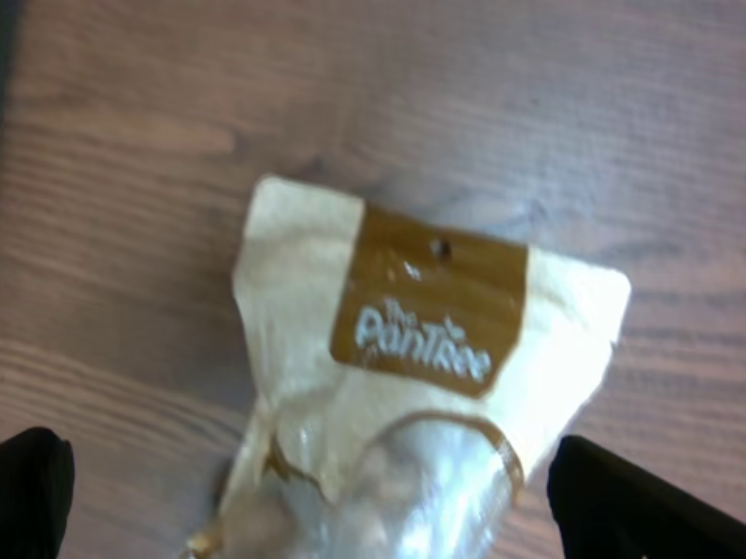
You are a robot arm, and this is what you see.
Is the packet seen at (432, 333) on the gripper's right or left side?
right
Depth to the packet seen at (432, 333), please. Round it.
18 cm
